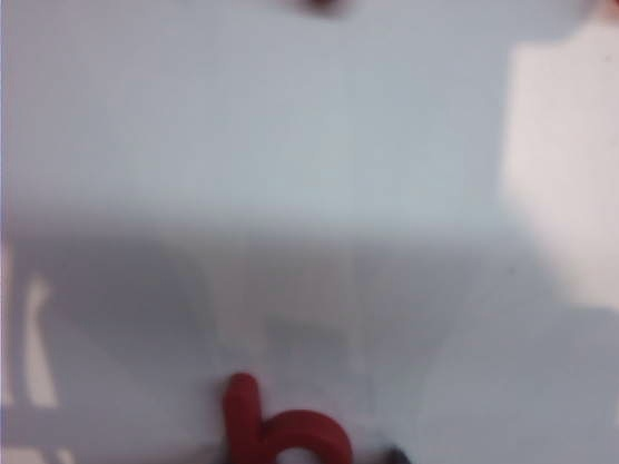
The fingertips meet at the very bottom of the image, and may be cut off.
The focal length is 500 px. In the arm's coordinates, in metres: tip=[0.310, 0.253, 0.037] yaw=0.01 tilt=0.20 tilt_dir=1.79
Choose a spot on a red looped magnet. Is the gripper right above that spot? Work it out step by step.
Red looped magnet: pixel (283, 457)
Going straight down, the gripper lands at: (315, 462)
Gap right in the image: about -0.006 m
Gap up in the image: about 0.002 m
Image right, in the arm's axes = (cos(yaw), sin(yaw)) = (cos(0.01), sin(0.01)) = (1.000, 0.010)
Image up, in the arm's axes = (-sin(yaw), cos(yaw)) = (-0.010, 1.000)
Move = gap right * image right + gap up * image up = -0.006 * (1.000, 0.010) + 0.002 * (-0.010, 1.000) = (-0.006, 0.002) m
New position = tip + move = (0.310, 0.253) + (-0.006, 0.002) = (0.304, 0.255) m
Length of the move = sqrt((-0.006)^2 + 0.002^2) = 0.006 m
Lined up (within 0.02 m)? 0.006 < 0.02, so yes
